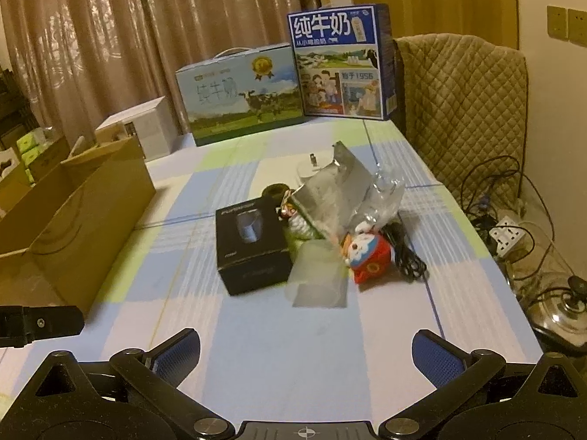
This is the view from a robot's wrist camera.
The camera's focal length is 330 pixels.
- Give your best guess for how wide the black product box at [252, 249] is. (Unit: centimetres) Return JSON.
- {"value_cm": 7.8}
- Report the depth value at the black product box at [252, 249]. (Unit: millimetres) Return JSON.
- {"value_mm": 349}
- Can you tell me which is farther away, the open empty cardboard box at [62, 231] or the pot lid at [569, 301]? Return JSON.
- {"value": "pot lid"}
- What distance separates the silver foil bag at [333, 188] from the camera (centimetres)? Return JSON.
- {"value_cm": 39.8}
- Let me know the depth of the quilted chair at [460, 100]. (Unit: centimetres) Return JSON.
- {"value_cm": 74.5}
